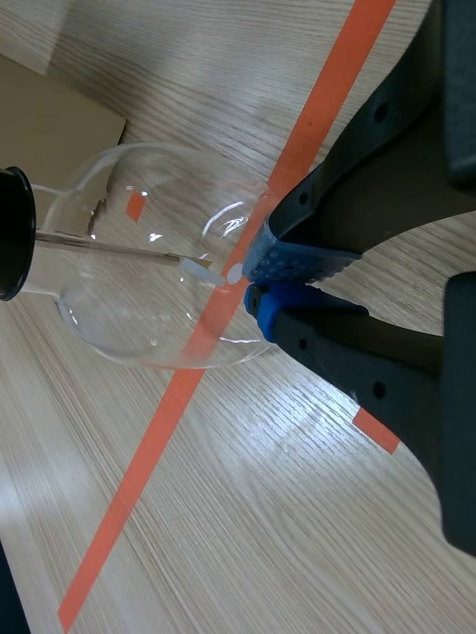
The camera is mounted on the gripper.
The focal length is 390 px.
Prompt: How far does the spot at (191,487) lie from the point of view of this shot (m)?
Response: 0.225

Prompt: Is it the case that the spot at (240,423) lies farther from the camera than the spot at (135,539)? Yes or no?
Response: No

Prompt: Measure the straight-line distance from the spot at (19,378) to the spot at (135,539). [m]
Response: 0.214

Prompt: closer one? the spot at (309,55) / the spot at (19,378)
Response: spot at (309,55)

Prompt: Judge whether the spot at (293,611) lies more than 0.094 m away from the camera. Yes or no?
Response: Yes

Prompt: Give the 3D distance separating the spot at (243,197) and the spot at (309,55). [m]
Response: 0.073

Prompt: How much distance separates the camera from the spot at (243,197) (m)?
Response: 0.207

